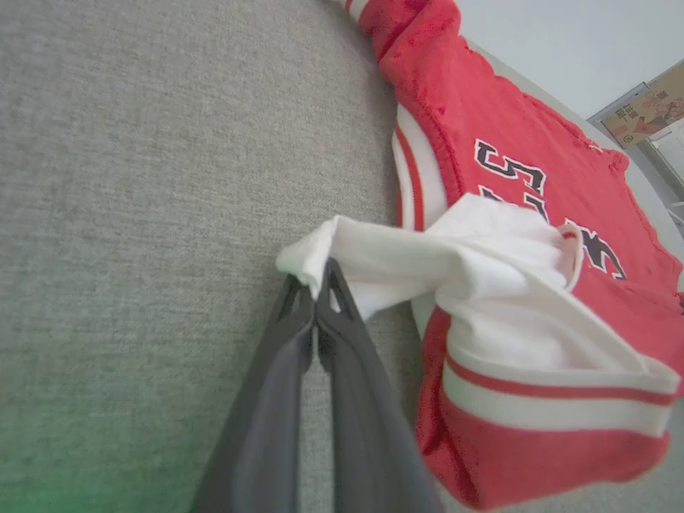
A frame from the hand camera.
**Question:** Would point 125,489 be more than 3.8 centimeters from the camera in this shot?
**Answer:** Yes

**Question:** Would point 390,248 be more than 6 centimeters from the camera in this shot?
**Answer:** Yes

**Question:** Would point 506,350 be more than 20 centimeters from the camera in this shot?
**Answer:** No

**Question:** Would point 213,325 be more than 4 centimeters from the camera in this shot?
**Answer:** Yes

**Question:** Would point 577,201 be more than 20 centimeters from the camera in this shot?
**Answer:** Yes

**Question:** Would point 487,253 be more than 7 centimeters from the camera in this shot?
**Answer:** Yes

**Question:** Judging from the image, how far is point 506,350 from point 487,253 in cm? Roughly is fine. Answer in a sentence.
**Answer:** It comes to 3 centimeters.

